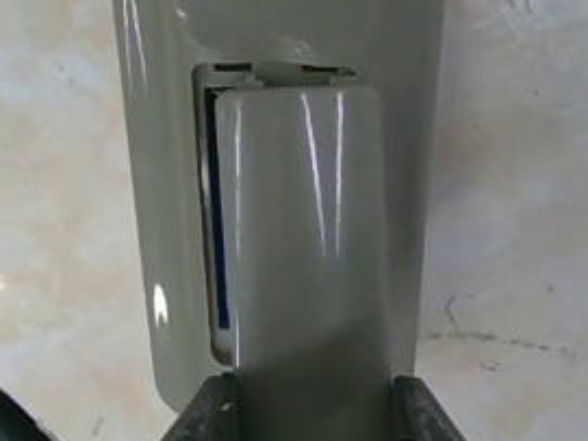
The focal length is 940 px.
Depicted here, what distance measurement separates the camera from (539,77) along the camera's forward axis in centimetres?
15.9

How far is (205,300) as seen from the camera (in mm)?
156

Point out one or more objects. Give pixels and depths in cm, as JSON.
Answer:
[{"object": "grey battery cover", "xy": [300, 246], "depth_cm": 13.4}]

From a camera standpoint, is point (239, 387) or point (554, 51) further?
point (554, 51)

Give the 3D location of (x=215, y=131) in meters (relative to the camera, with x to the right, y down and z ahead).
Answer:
(-0.011, -0.013, 0.142)

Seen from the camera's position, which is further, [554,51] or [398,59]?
[554,51]

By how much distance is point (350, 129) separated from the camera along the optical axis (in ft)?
0.431

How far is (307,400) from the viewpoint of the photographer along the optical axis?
13.7cm

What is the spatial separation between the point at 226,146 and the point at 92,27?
41 mm

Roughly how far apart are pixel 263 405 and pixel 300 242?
0.081ft

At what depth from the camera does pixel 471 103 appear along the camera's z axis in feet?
0.531

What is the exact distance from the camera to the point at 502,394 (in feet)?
0.642

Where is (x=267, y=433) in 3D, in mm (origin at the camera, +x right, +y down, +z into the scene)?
(-4, 31, 137)

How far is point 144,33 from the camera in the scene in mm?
138

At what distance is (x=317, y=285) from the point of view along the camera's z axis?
0.442 feet
